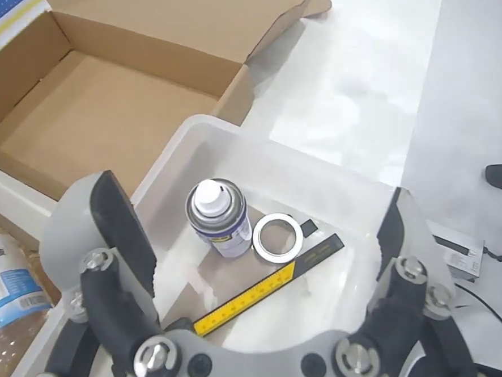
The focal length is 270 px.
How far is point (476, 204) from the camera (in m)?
1.01
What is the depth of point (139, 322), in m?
0.07
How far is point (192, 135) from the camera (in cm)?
23.1
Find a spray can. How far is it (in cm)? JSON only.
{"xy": [217, 218], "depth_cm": 18.7}
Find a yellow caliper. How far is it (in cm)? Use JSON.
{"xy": [262, 287], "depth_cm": 25.1}
